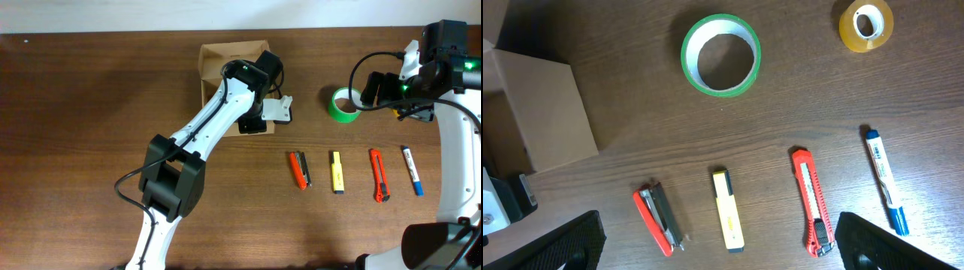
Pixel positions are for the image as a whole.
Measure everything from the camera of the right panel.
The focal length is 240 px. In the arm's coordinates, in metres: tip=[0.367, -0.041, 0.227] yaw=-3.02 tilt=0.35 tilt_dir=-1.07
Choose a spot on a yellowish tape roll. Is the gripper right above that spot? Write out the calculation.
Yellowish tape roll: pixel (866, 24)
Spot straight below the gripper: (745, 142)
Error right in the picture ≈ 0.143 m
Error up in the picture ≈ 0.148 m
Picture right, in the arm's axes = (cos(yaw), sin(yaw)) = (cos(-3.02), sin(-3.02)) = (-0.993, -0.121)
Picture up, in the arm's axes = (-sin(yaw), cos(yaw)) = (0.121, -0.993)
Move = error right * picture right + error up * picture up = 0.143 * (-0.993, -0.121) + 0.148 * (0.121, -0.993) = (-0.124, -0.164) m
Goal = tip + move = (0.367, -0.041) + (-0.124, -0.164) = (0.243, -0.205) m
Length of the move = sqrt((-0.124)^2 + (-0.164)^2) = 0.206 m
Lined up (within 0.02 m)? 0.206 >= 0.02, so no
